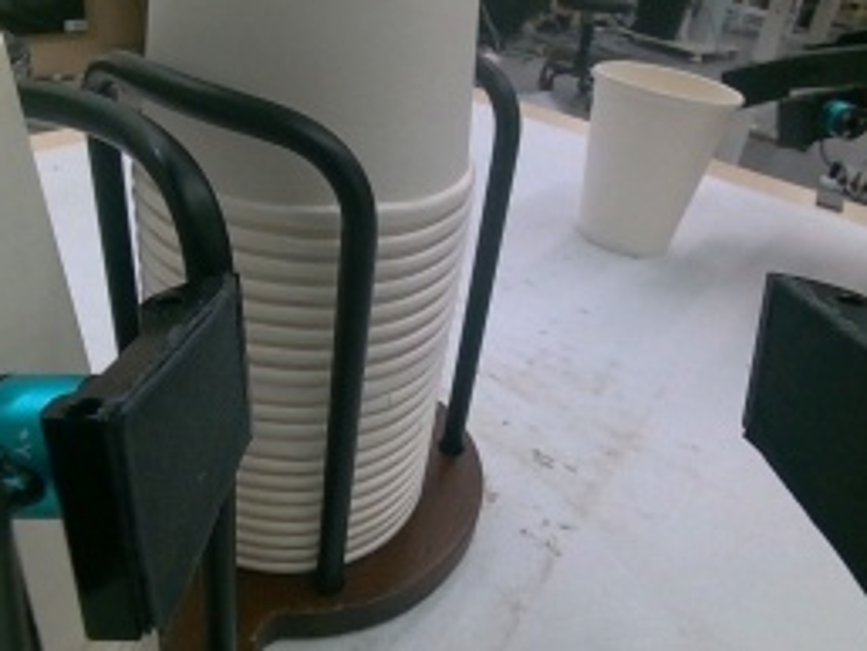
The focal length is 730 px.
The real-world length of the white paper cup at (x=659, y=116) comes to approximately 4 inches.
From the lens, the white paper cup at (x=659, y=116) is about 14 inches away.
